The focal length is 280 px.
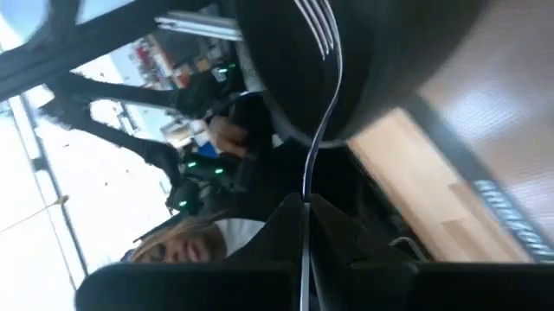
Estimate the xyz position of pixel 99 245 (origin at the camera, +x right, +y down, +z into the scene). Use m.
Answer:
(-1.411, 0.707, 2.205)

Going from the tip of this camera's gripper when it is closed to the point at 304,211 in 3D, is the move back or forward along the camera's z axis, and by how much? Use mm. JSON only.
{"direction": "back", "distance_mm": 21}

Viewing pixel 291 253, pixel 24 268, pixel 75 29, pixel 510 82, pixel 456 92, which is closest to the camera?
pixel 291 253

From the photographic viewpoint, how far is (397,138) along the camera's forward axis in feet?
0.746

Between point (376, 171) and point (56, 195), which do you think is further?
point (56, 195)

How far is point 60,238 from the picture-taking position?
2088mm

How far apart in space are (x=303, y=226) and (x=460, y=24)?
0.410 feet

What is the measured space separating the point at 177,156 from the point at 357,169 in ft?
1.113

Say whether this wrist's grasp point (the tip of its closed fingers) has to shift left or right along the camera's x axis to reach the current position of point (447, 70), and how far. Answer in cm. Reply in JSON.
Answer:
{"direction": "right", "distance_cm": 8.2}

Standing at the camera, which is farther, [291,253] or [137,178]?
[137,178]

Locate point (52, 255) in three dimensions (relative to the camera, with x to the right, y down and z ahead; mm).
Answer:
(-1642, 721, 2029)

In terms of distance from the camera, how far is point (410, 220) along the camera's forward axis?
0.928ft

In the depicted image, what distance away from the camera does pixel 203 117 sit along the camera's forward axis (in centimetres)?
60.6

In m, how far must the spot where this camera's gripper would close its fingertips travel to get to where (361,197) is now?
0.229

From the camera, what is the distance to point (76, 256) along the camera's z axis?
6.813 feet

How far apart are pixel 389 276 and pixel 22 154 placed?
2958 mm

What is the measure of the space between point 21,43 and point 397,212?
485 mm

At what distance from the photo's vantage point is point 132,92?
55.3 cm

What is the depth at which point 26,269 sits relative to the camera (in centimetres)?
194.1

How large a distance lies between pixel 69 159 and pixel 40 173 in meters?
0.221

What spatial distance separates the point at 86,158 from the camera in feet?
7.865

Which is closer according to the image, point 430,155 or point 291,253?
point 291,253

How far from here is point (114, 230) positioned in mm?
2277

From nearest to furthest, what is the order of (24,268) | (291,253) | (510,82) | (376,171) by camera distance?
(291,253) → (510,82) → (376,171) → (24,268)

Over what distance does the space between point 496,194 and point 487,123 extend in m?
0.051

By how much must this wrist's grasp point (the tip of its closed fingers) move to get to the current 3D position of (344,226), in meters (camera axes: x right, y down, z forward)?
(0.007, 0.000, -0.034)

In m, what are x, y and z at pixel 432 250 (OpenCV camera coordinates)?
(0.154, 0.094, 0.276)
